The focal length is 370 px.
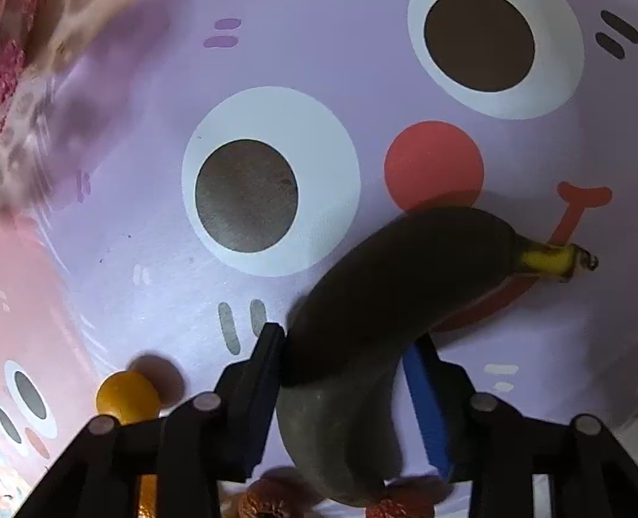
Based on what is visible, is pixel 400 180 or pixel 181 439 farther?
pixel 400 180

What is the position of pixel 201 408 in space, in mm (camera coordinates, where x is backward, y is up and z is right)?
(-78, -35, -28)

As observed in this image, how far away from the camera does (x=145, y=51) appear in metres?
0.120

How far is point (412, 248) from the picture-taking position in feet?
0.330

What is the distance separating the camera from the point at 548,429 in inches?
2.53

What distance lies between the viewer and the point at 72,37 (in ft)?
0.412

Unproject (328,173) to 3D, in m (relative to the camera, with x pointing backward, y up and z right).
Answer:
(-0.118, 0.028, 0.003)

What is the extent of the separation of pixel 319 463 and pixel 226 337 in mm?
61

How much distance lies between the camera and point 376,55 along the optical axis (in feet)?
0.347

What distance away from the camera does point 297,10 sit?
106 millimetres

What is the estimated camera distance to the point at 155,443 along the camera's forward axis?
0.068m

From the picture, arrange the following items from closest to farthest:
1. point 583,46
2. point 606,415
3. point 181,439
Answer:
point 181,439 → point 583,46 → point 606,415

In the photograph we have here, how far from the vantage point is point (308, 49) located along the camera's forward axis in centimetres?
10.9

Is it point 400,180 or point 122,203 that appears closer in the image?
point 400,180

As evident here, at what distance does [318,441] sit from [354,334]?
0.147ft

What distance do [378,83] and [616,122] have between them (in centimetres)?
9.0

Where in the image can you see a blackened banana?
(390, 305)

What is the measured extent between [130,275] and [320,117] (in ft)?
0.340

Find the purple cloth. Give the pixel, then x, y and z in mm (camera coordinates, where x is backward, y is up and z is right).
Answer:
(343, 67), at (-109, 63, 7)
